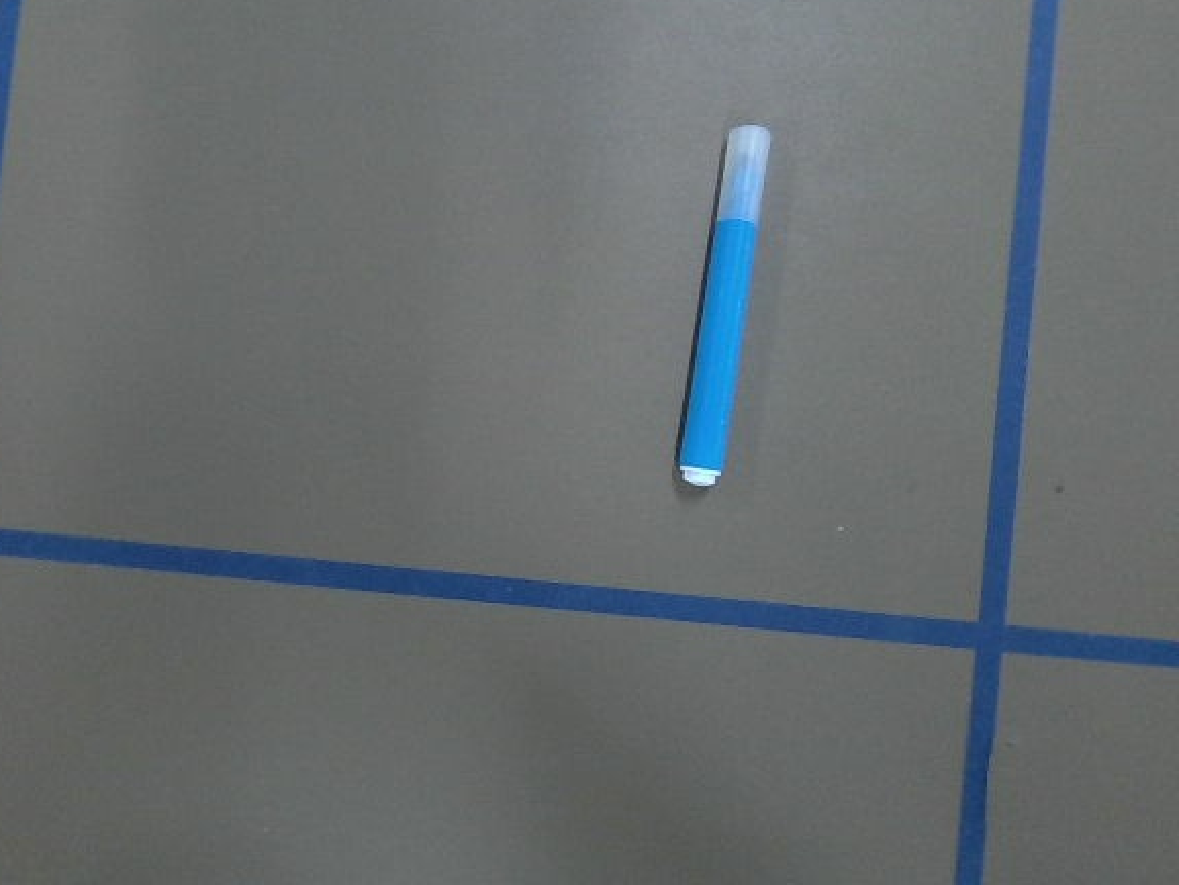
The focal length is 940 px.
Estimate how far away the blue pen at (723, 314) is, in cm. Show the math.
Physical span ≈ 13.4 cm
Edge pixels: (698, 486), (751, 126)
Apparent span = √((751 - 698)² + (486 - 126)²) = 364 px
Depth = focal length × physical span / apparent span = 940 × 13.4 / 364 = 34.6 cm
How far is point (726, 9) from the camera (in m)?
0.362
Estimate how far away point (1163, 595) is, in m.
0.349
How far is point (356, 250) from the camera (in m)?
0.360
